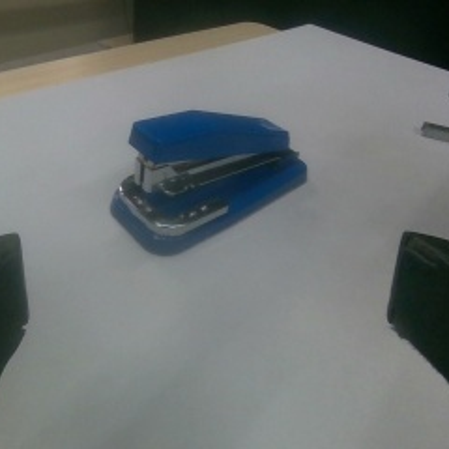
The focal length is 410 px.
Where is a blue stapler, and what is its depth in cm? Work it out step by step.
Position in the image: (217, 163)
Edge pixels: (113, 210), (273, 125)
Span in pixels = sqrt((273 - 113)^2 + (210 - 125)^2) = 181 px
Actual span: about 11.1 cm
Depth = focal length * actual span / span in pixels = 410 * 11.1 / 181 = 25.1 cm
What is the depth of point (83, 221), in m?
0.234
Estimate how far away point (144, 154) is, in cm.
19.9
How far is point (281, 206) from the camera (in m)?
0.257
